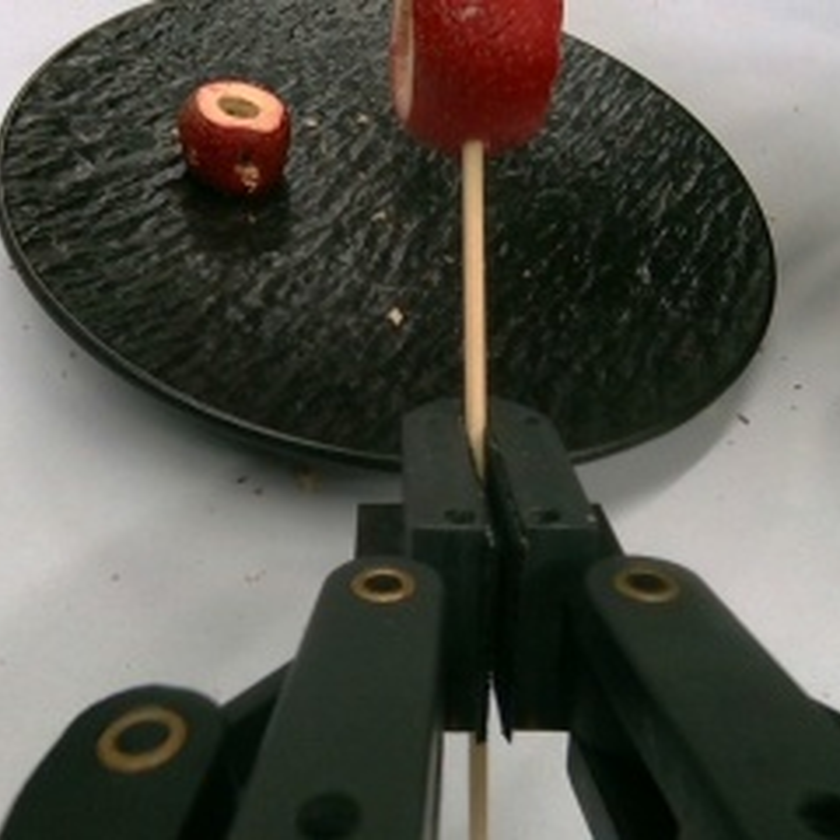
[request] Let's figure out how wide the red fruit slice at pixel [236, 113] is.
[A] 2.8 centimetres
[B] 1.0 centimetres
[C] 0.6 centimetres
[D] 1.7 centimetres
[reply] A
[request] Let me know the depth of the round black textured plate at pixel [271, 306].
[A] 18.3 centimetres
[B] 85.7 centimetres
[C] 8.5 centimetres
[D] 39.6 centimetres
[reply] A
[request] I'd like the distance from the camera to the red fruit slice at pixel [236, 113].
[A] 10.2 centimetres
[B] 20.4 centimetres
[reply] B
